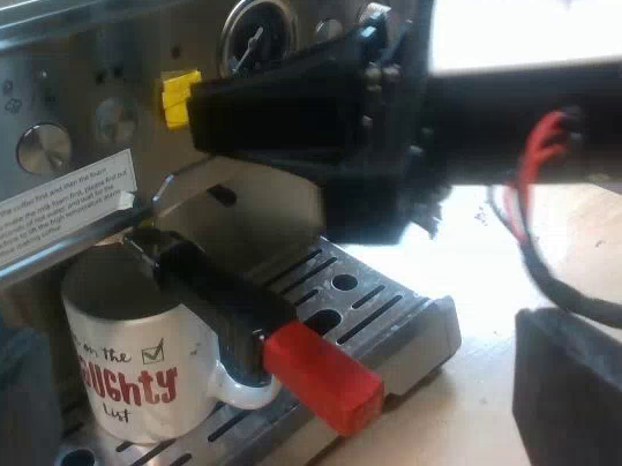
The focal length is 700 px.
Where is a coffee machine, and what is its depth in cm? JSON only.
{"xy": [30, 67], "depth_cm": 23.0}
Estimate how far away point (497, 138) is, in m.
0.202
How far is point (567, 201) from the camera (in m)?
0.694
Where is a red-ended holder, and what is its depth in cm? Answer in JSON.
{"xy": [330, 382], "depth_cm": 25.6}
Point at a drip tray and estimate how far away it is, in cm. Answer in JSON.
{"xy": [403, 333], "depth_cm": 47.2}
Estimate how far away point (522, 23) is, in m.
0.199
